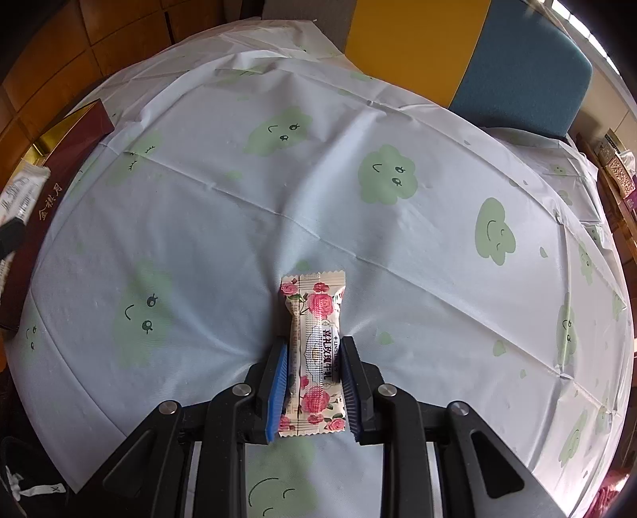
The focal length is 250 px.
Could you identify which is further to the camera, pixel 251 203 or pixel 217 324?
pixel 251 203

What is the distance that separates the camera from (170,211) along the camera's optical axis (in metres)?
0.140

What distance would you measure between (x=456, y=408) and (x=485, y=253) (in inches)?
4.97

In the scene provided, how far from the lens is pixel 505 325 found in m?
0.126

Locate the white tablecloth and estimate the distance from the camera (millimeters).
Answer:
[358,222], 145 millimeters

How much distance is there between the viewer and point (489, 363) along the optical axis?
0.386ft

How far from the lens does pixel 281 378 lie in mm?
92

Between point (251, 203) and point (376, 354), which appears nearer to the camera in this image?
point (376, 354)

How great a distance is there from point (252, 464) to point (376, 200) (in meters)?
0.171

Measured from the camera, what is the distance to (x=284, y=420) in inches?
3.93

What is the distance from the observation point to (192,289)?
0.407 ft

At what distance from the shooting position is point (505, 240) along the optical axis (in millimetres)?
149

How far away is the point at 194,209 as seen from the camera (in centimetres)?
14.1

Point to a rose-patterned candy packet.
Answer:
(317,351)

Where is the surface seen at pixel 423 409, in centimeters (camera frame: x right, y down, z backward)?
(3.8, 4.6, -7.0)

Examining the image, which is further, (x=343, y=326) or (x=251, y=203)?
(x=251, y=203)

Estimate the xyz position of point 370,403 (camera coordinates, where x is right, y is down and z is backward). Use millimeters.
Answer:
(19, 42, -74)

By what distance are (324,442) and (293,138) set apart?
20.2 cm

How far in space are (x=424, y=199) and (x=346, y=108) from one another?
0.379ft
